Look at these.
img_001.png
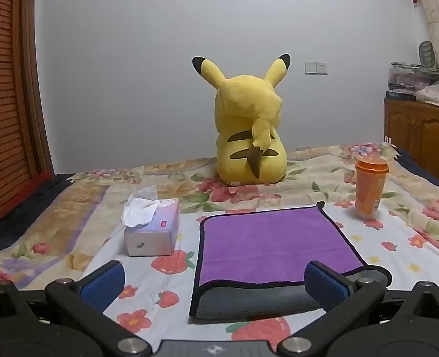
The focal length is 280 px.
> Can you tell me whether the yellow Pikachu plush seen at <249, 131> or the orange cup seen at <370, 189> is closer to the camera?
The orange cup
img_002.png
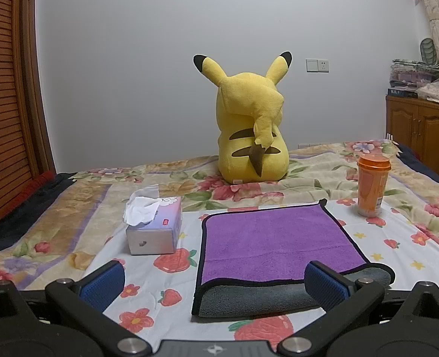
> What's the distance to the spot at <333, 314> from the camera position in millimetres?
70 millimeters
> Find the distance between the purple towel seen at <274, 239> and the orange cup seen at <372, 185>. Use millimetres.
258 millimeters
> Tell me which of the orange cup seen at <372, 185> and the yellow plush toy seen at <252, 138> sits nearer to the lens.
The orange cup
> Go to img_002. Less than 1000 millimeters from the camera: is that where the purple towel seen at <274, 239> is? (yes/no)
Yes
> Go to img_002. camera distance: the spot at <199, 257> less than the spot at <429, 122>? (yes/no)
Yes
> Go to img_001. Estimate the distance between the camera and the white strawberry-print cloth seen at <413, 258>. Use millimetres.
414 millimeters
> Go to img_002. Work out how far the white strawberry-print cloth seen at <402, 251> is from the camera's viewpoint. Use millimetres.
432 millimeters
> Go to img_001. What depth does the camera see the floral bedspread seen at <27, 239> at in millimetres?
538 millimeters
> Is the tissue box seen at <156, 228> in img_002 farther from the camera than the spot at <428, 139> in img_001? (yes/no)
No
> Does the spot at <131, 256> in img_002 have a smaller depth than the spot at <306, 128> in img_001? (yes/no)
Yes
